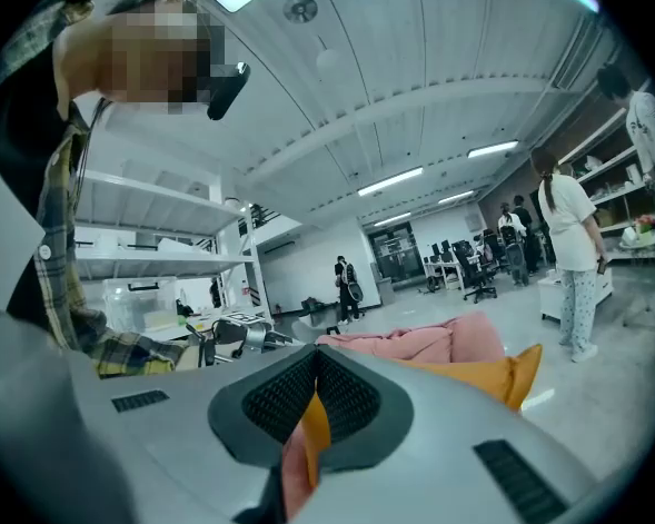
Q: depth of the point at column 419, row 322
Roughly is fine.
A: 108 in, roughly.
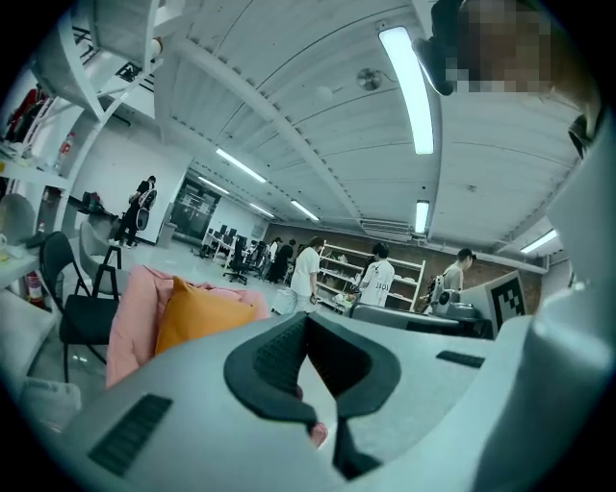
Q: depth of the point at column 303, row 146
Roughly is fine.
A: 82 in, roughly.
